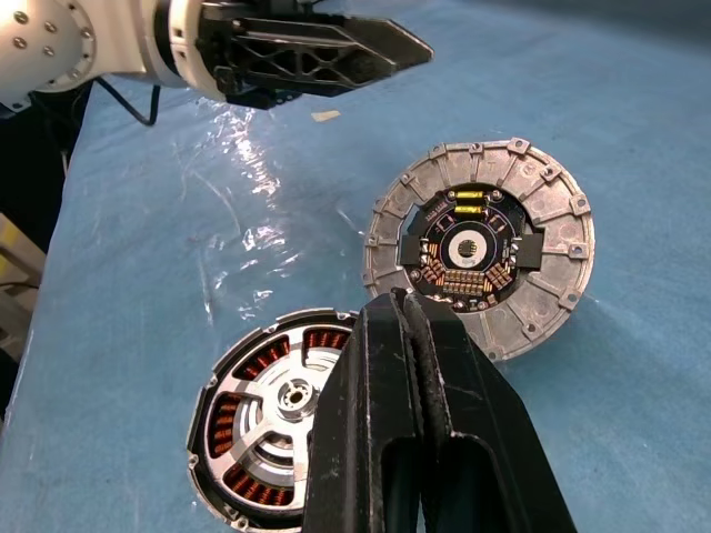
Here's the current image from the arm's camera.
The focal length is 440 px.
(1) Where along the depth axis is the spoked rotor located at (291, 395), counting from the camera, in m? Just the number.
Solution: 0.179
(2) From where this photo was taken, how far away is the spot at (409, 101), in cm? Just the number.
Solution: 41.9
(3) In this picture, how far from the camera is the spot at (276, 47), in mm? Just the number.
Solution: 191
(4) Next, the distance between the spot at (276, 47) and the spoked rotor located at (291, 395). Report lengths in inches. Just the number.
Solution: 5.9
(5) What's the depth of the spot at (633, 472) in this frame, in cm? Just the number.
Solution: 15.5
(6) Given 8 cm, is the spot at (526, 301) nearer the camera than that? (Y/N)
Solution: N
